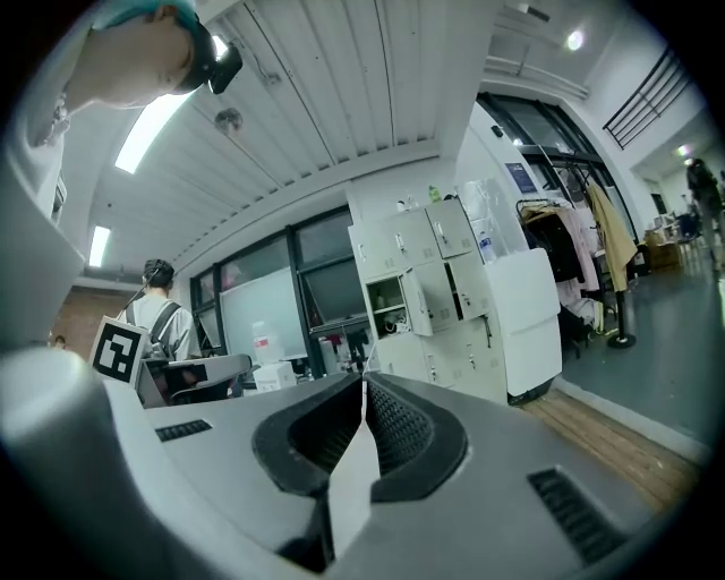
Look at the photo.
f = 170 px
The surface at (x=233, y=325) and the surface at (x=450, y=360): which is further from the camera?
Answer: Ranking the surface at (x=233, y=325) and the surface at (x=450, y=360) by depth, the farther comes out as the surface at (x=233, y=325).
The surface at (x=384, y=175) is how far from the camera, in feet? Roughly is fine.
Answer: From the lens, the surface at (x=384, y=175) is about 6 ft away.
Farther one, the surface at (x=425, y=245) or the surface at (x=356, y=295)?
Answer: For the surface at (x=425, y=245) versus the surface at (x=356, y=295), the deeper object is the surface at (x=356, y=295).
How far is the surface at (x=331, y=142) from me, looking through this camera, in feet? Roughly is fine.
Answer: In this image, the depth of the surface at (x=331, y=142) is roughly 5 ft.
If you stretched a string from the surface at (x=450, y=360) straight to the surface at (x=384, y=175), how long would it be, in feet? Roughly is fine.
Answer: The segment joining the surface at (x=450, y=360) and the surface at (x=384, y=175) has a length of 7 ft.
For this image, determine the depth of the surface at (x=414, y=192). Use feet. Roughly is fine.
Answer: From the viewpoint of this photo, the surface at (x=414, y=192) is 6 ft away.
